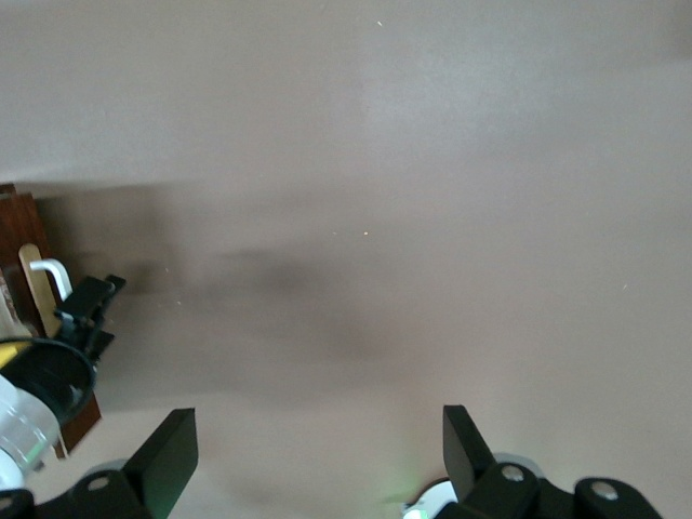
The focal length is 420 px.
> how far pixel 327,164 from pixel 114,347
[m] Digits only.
0.466
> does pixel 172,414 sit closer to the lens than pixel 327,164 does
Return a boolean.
True
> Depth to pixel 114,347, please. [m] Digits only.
0.690
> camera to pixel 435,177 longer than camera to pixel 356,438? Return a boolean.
False
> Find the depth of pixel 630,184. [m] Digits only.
0.573
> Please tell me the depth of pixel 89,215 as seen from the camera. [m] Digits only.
0.627
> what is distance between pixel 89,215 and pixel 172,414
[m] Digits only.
0.600
